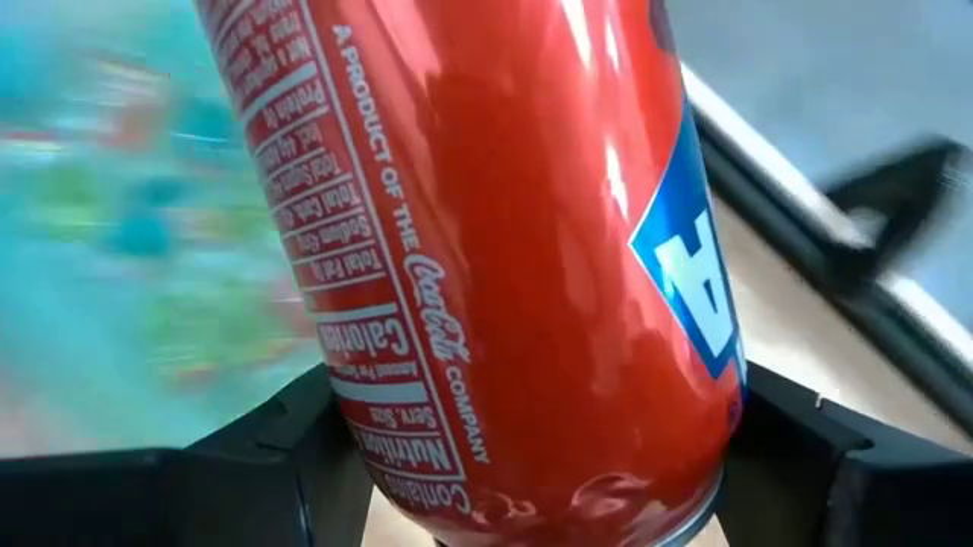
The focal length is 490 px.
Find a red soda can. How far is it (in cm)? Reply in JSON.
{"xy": [487, 260], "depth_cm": 5.7}
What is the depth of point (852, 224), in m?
0.255
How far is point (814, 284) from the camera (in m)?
0.260
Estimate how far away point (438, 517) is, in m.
0.065
